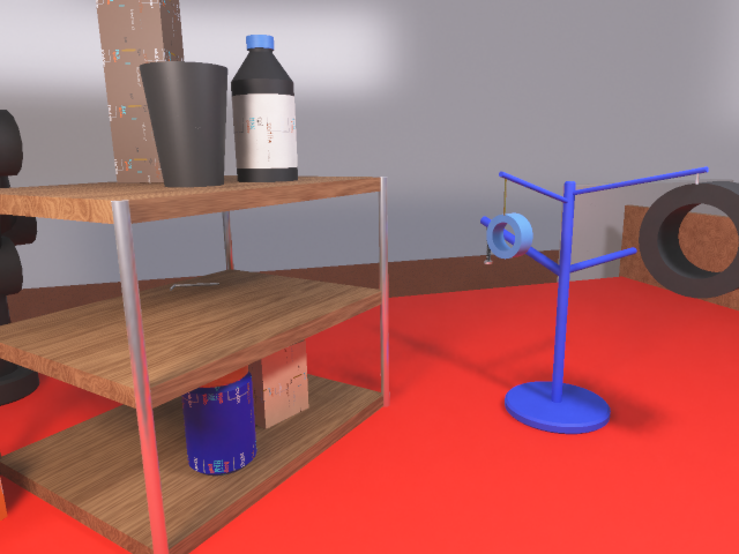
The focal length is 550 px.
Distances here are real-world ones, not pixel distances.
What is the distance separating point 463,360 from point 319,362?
0.236 meters

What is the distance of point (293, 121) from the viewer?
0.611m

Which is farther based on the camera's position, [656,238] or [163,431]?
[163,431]

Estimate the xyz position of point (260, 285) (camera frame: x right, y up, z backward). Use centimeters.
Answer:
(-14.8, -1.2, -74.6)

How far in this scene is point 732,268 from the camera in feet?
1.731

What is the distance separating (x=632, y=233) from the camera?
1.418 meters

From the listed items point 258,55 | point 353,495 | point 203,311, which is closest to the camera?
point 353,495

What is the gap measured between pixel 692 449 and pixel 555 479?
18.1cm

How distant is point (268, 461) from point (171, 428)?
5.87 inches

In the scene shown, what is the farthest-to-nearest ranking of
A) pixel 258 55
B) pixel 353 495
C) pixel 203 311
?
pixel 203 311, pixel 258 55, pixel 353 495

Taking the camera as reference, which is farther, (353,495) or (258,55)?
(258,55)

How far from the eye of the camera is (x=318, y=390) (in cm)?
75.4

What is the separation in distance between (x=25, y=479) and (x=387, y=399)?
1.371ft

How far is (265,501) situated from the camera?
544 millimetres

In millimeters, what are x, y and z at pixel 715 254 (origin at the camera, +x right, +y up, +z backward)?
(747, 49, -1186)

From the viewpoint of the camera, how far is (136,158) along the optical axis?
0.619 m

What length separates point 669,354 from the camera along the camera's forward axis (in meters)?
0.908

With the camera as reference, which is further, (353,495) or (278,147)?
(278,147)

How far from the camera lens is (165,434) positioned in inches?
25.31

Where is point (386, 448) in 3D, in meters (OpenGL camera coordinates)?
(0.019, -0.199, -0.637)

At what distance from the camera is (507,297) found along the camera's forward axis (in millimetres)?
1280

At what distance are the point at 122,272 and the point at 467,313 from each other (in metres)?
0.861

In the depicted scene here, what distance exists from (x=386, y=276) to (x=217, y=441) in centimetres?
28.5
